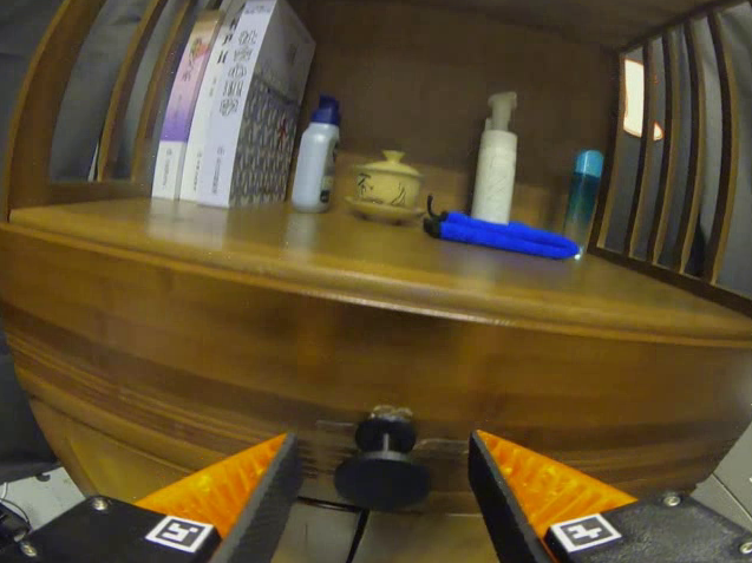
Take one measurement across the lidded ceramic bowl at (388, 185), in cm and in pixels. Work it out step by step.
Actual span: about 6.9 cm
Opposite edges: (354, 180), (421, 190)
Span in pixels = sqrt((421 - 354)^2 + (190 - 180)^2) = 68 px
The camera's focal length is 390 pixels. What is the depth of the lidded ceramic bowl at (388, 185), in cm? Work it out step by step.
Depth = focal length * actual span / span in pixels = 390 * 6.9 / 68 = 39.6 cm
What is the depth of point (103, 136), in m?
0.243
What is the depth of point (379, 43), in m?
0.441
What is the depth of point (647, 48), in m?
0.327
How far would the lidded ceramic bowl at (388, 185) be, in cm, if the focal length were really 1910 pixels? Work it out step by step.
Depth = focal length * actual span / span in pixels = 1910 * 6.9 / 68 = 193.8 cm
